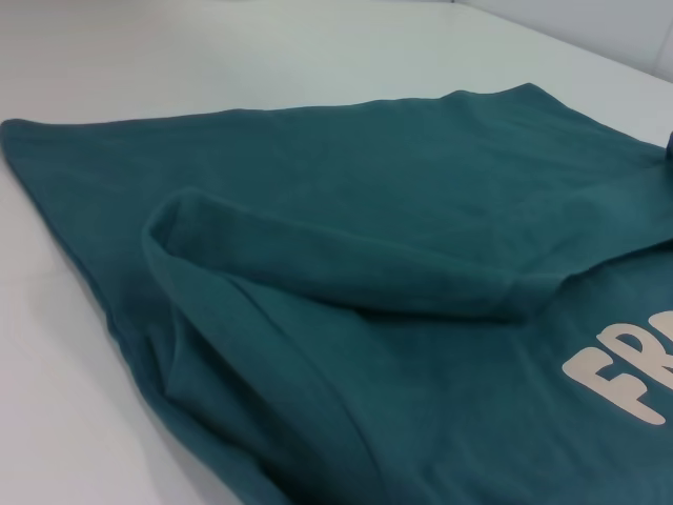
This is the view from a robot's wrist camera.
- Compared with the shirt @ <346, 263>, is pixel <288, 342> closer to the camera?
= Yes.
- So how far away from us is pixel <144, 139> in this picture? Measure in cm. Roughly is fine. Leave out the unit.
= 45
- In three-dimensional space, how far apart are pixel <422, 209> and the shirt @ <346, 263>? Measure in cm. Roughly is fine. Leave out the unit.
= 10
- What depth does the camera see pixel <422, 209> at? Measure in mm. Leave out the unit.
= 407
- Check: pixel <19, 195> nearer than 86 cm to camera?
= Yes.
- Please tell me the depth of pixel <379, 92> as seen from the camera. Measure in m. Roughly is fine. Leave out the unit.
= 0.63
